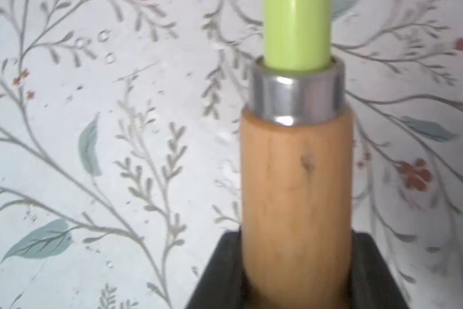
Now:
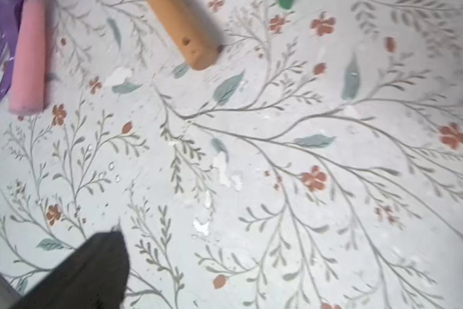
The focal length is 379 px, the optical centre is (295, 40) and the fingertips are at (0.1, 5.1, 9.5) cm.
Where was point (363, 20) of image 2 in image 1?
out of view
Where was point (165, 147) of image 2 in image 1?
[204, 46]
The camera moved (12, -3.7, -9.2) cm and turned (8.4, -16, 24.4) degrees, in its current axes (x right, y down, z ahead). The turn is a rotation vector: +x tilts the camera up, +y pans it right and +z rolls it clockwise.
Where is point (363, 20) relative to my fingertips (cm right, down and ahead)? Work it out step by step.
Match in image 1: out of view, so can't triangulate
Estimated depth ≈ 25.6 cm
Right of the camera = (x - centre x) * depth / focal length = (363 - 295) * 25.6 / 379 = 4.6 cm
Down from the camera = (y - centre y) * depth / focal length = (20 - 40) * 25.6 / 379 = -1.4 cm
From the fingertips = (right, down, depth) - fingertips = (4.6, -1.4, 25.6) - (0.1, 5.1, 9.5) = (4.5, -6.5, 16.1) cm
Between the fingers? no
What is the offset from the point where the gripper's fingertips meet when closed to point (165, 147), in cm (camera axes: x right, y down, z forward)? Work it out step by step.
Match in image 1: (204, 46)
Lens distortion: small
Without the rotation = (204, 46) rotated by (-8.4, 16, -24.4) degrees = (330, 115)
Parallax in x = 330 - 165 = 165 px
Pixels from centre = 330 - 295 = 35 px
Depth = (focal length * move right - pixels from centre * move ahead) / parallax = (379 * 12 - 35 * (-9.2)) / 165 = (4548 - (-322)) / 165 = 4870 / 165 = 29.5 cm
Right of the camera ≈ -10.2 cm
Down from the camera ≈ 7.7 cm
From the fingertips = (right, down, depth) - fingertips = (-10.2, 7.7, 29.5) - (0.1, 5.1, 9.5) = (-10.3, 2.6, 20.0) cm
Between the fingers? no
